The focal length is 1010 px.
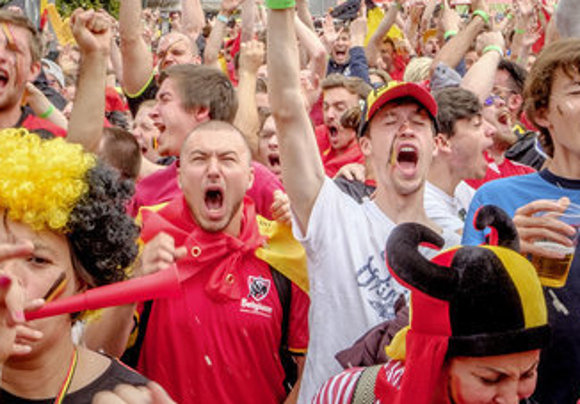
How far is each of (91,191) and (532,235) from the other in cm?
118

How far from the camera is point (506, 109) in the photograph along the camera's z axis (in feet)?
22.1

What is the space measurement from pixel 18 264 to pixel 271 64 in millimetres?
1336

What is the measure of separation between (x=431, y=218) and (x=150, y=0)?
32.3m

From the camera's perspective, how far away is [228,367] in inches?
130

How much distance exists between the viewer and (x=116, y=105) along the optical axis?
6.85m

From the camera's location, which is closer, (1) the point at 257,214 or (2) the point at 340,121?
(1) the point at 257,214

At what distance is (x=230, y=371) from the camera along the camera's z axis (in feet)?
10.9

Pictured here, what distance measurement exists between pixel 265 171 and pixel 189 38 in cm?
368

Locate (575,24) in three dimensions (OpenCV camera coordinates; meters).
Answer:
(1.24, -0.78, 4.36)

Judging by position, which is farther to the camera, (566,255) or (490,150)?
(490,150)

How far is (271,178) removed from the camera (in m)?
3.94

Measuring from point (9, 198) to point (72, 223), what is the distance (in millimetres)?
152

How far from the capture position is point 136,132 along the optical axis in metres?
5.78

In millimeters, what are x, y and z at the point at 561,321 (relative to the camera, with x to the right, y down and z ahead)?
(814, 355, 3066)

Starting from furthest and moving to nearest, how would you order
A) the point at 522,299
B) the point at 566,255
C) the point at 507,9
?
the point at 507,9
the point at 566,255
the point at 522,299

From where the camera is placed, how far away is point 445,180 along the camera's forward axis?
14.7 feet

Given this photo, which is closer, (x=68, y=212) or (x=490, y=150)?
(x=68, y=212)

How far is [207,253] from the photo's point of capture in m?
3.45

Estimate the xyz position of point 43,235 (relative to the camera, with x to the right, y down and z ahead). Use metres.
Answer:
(-0.57, 0.08, 2.34)

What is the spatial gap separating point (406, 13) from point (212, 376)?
7.06 m

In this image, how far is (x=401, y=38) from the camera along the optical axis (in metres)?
9.07

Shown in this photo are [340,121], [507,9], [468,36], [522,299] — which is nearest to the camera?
[522,299]
